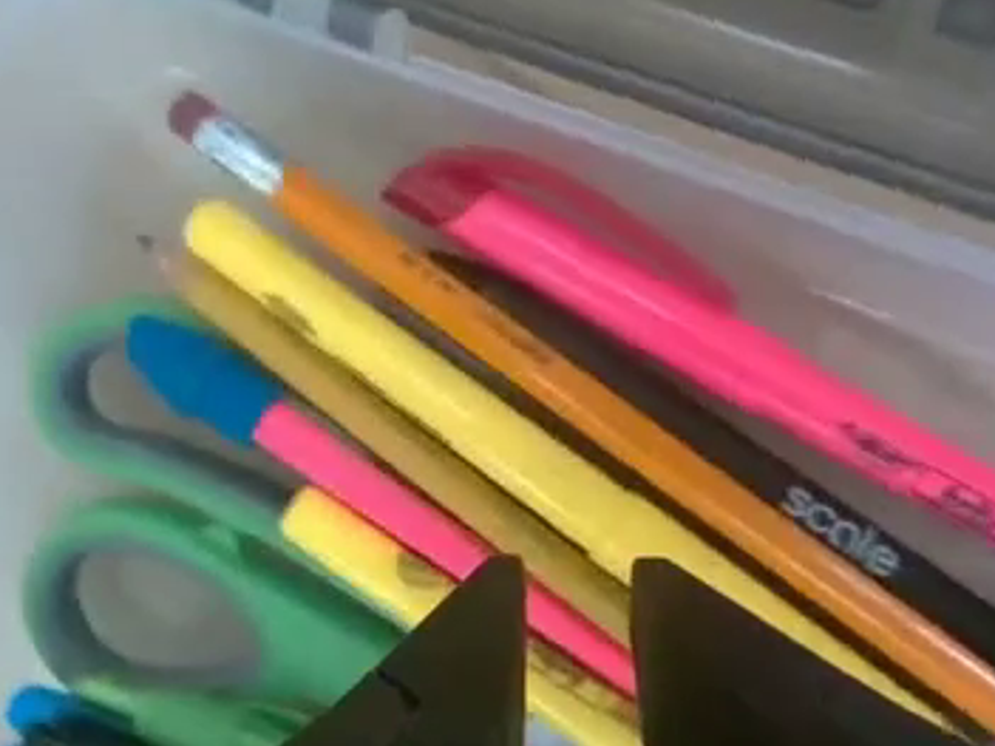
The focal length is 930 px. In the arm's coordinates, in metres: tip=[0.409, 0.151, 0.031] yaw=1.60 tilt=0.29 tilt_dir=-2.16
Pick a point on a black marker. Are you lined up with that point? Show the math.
Black marker: at (911, 585)
Where the gripper would land: (606, 520)
Gap right in the image ≈ 0.044 m
Gap up in the image ≈ -0.008 m
Image right, in the arm's axes = (cos(yaw), sin(yaw)) = (cos(1.60), sin(1.60)) = (-0.029, 1.000)
Image up, in the arm's axes = (-sin(yaw), cos(yaw)) = (-1.000, -0.029)
Move = gap right × image right + gap up × image up = 0.044 × (-0.029, 1.000) + (-0.008) × (-1.000, -0.029) = (0.007, 0.044) m
New position = tip + move = (0.409, 0.151) + (0.007, 0.044) = (0.416, 0.195) m
Distance to move = √(0.007² + 0.044²) = 0.045 m
Lined up (within 0.02 m)? 0.045 ≥ 0.02, so no
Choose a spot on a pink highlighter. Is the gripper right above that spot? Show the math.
Pink highlighter: at (806, 404)
Where the gripper would land: (606, 520)
Gap right in the image ≈ 0.028 m
Gap up in the image ≈ 0.018 m
Image right, in the arm's axes = (cos(yaw), sin(yaw)) = (cos(1.60), sin(1.60)) = (-0.029, 1.000)
Image up, in the arm's axes = (-sin(yaw), cos(yaw)) = (-1.000, -0.029)
Move = gap right × image right + gap up × image up = 0.028 × (-0.029, 1.000) + 0.018 × (-1.000, -0.029) = (-0.019, 0.027) m
New position = tip + move = (0.409, 0.151) + (-0.019, 0.027) = (0.390, 0.178) m
Distance to move = √((-0.019)² + 0.027²) = 0.033 m
Lined up (within 0.02 m)? 0.033 ≥ 0.02, so no
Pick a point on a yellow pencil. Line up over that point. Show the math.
Yellow pencil: at (347, 347)
Where the gripper would land: (606, 520)
Gap right in the image ≈ -0.041 m
Gap up in the image ≈ 0.024 m
Image right, in the arm's axes = (cos(yaw), sin(yaw)) = (cos(1.60), sin(1.60)) = (-0.029, 1.000)
Image up, in the arm's axes = (-sin(yaw), cos(yaw)) = (-1.000, -0.029)
Move = gap right × image right + gap up × image up = -0.041 × (-0.029, 1.000) + 0.024 × (-1.000, -0.029) = (-0.023, -0.042) m
New position = tip + move = (0.409, 0.151) + (-0.023, -0.042) = (0.386, 0.109) m
Distance to move = √((-0.023)² + (-0.042)²) = 0.048 m
Lined up already (within 0.02 m)? 0.048 ≥ 0.02, so no
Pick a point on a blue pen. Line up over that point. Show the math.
Blue pen: at (194, 373)
Where the gripper would land: (606, 520)
Gap right in the image ≈ -0.070 m
Gap up in the image ≈ 0.019 m
Image right, in the arm's axes = (cos(yaw), sin(yaw)) = (cos(1.60), sin(1.60)) = (-0.029, 1.000)
Image up, in the arm's axes = (-sin(yaw), cos(yaw)) = (-1.000, -0.029)
Move = gap right × image right + gap up × image up = -0.070 × (-0.029, 1.000) + 0.019 × (-1.000, -0.029) = (-0.017, -0.071) m
New position = tip + move = (0.409, 0.151) + (-0.017, -0.071) = (0.392, 0.080) m
Distance to move = √((-0.017)² + (-0.071)²) = 0.073 m
Lined up already (within 0.02 m)? 0.073 ≥ 0.02, so no
